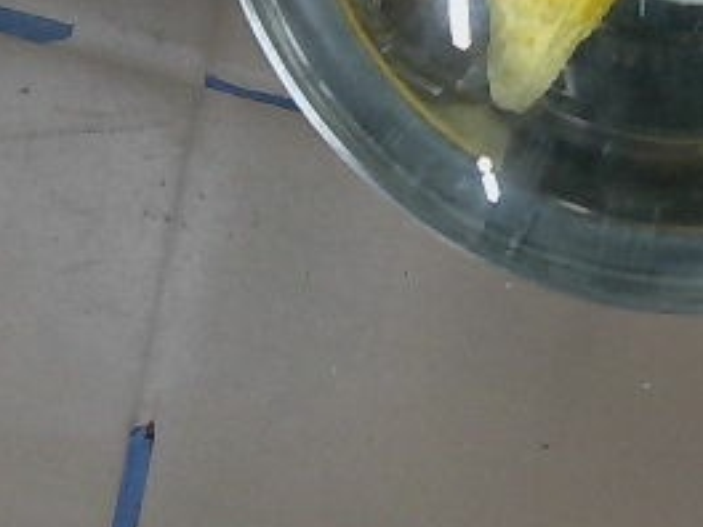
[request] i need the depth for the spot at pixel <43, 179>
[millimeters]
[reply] Relative to the camera, the spot at pixel <43, 179> sits at a depth of 488mm.
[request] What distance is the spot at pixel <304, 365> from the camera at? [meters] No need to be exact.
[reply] From where the picture was taken, the spot at pixel <304, 365> is about 0.49m away.
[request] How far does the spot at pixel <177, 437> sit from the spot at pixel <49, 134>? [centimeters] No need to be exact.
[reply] The real-world distance between the spot at pixel <49, 134> and the spot at pixel <177, 437> is approximately 13cm.
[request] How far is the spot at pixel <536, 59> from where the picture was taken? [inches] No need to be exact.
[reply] Relative to the camera, the spot at pixel <536, 59> sits at a depth of 13in.
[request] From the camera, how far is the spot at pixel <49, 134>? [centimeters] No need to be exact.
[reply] The spot at pixel <49, 134> is at a depth of 48cm.
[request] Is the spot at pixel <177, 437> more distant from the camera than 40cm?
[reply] Yes.
